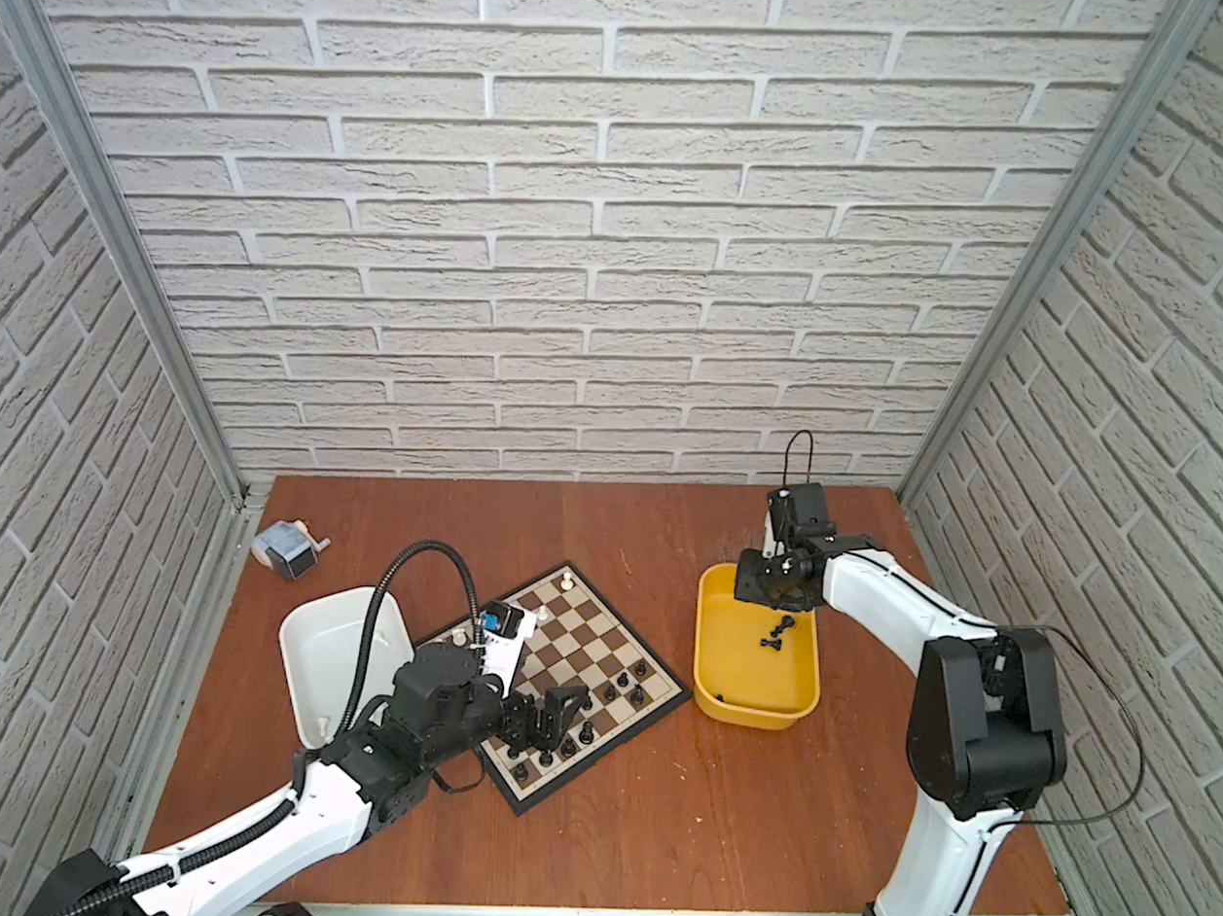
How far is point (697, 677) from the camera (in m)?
0.94
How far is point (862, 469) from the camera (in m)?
1.26
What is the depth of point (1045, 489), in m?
0.95
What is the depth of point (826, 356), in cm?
109.0
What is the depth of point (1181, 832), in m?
0.74
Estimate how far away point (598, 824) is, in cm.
87.8
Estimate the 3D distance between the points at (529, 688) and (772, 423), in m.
0.61
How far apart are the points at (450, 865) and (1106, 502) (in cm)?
90.2
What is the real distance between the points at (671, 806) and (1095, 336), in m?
0.79
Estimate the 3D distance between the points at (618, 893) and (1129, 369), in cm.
85.2
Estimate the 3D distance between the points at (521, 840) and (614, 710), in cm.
21.2
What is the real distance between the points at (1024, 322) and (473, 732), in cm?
95.8
